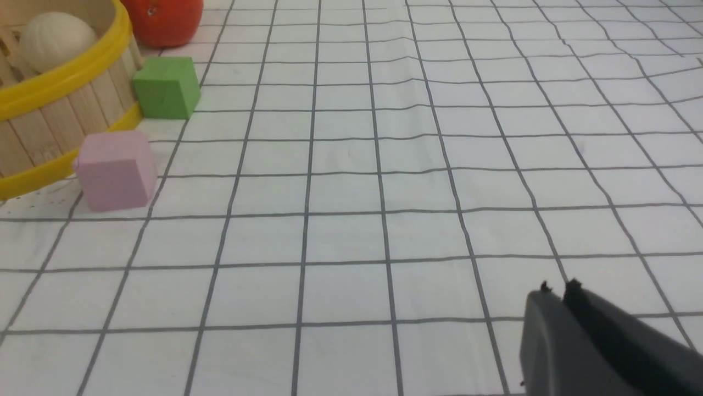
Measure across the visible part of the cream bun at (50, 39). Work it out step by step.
True size ≈ 5.2 cm
Edge pixels: (22, 54), (85, 22)
Size in pixels = √((85 − 22)² + (54 − 22)²) = 71 px
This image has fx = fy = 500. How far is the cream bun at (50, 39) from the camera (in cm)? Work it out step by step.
Distance = focal length × true size ÷ size in pixels = 500 × 5.2 ÷ 71 = 36.6 cm
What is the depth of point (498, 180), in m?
0.329
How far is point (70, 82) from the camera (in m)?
0.312
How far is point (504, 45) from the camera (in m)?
0.478
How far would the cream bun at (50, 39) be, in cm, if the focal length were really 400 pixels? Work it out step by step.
Distance = focal length × true size ÷ size in pixels = 400 × 5.2 ÷ 71 = 29.3 cm
